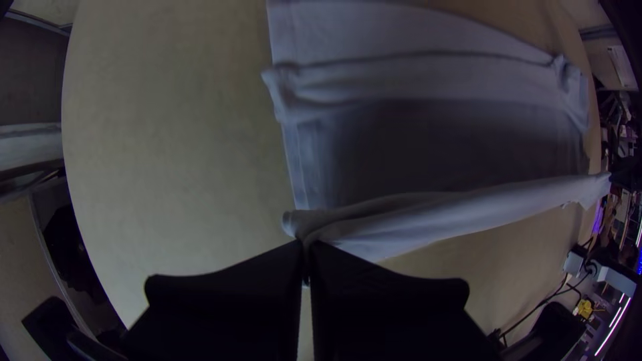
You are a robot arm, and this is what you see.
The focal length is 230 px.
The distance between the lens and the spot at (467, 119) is 16.9 centimeters.
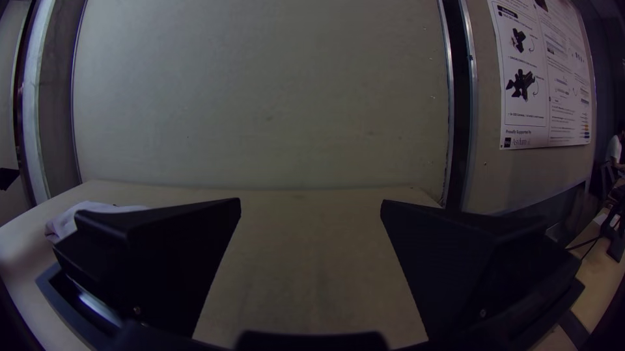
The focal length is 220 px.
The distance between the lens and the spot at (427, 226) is 6.8 centimeters.
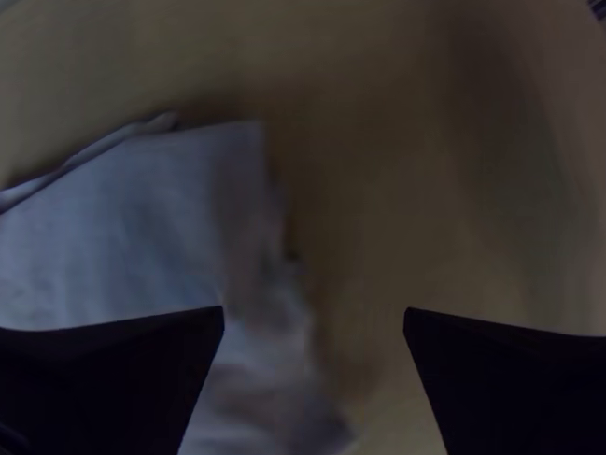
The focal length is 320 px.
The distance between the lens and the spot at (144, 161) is 16.2 centimeters.
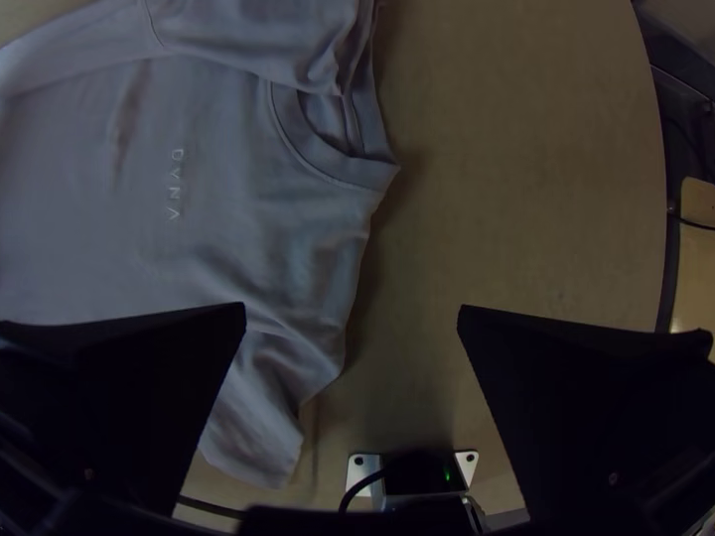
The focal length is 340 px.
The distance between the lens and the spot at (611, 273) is 24.8 centimeters.
